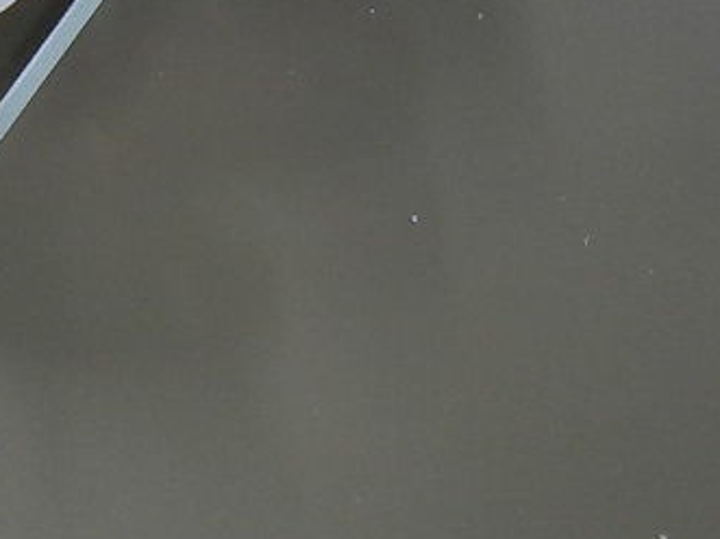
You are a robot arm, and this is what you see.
**Give me the range from the camera to the spot at pixel <375, 337>. [mm] Answer in JSON.**
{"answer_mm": 351}

**Tell me if the spot at pixel <360, 442> is beyond 460 mm from the camera. Answer in JSON.**
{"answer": false}

**What's the distance to the spot at pixel <370, 27> from the camera position in mm? Answer in JSON.**
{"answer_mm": 364}

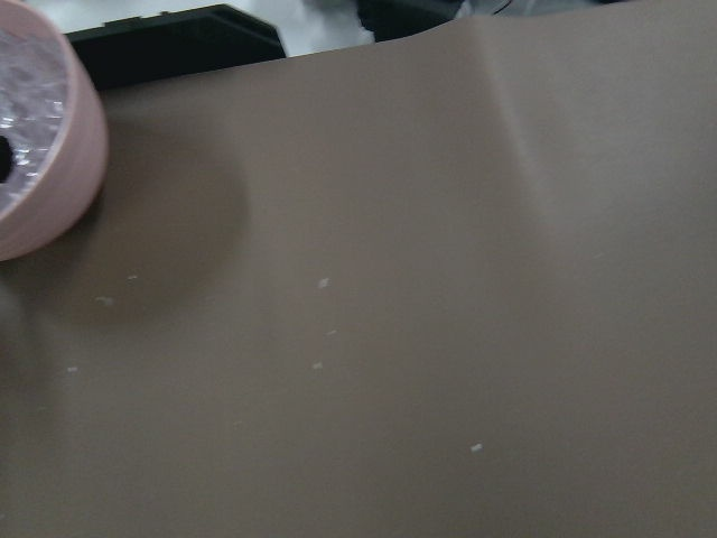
**Give me the range from the camera to the spot at pixel <493, 147>. [mm] Answer in JSON.**
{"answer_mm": 452}

**Tell me if the spot at pixel <151, 325> is beyond 700 mm from the camera. Answer in JSON.**
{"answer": false}

**What's the distance to the spot at pixel <208, 317> from the camera position in mm? Answer in JSON.**
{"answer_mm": 405}

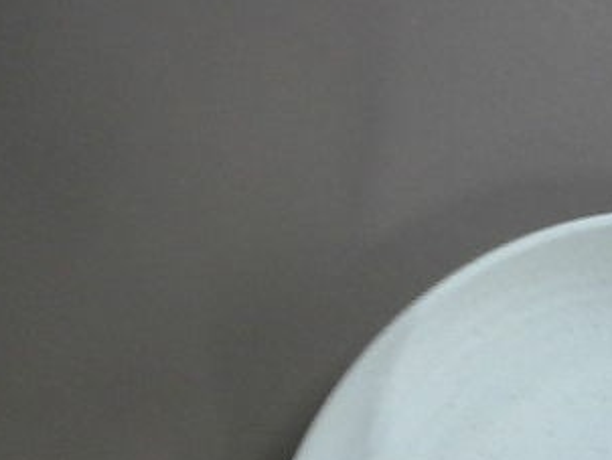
**Give me the range from the camera to the spot at pixel <558, 122>. [mm] Answer in JSON.**
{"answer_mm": 263}

**Tell me if the spot at pixel <19, 323> is beyond 180 mm from the camera. Answer in JSON.**
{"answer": true}

**What's the distance to the spot at pixel <515, 246> from the camera position in mm? Answer in JSON.**
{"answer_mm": 230}

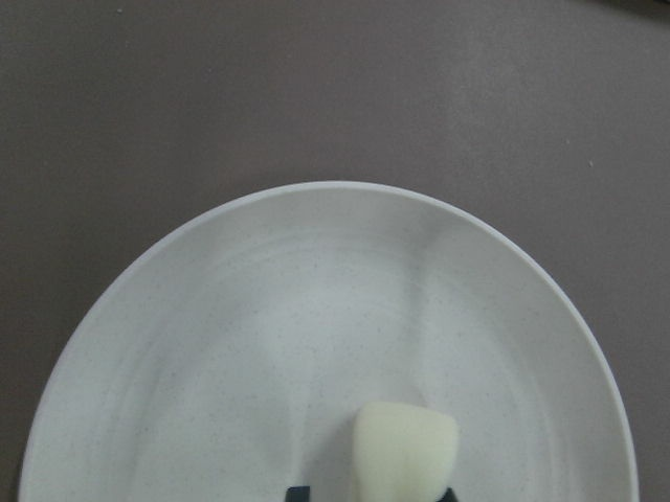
**Give me the range from the camera to the spot at pixel <365, 206>. [mm] Answer in JSON.**
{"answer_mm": 177}

**Tell me if the spot at pixel <481, 312> is beyond 100 mm from the camera. Answer in JSON.**
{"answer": true}

**What's the distance to the spot at pixel <513, 268> from the camera position in mm? Answer in JSON.**
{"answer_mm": 180}

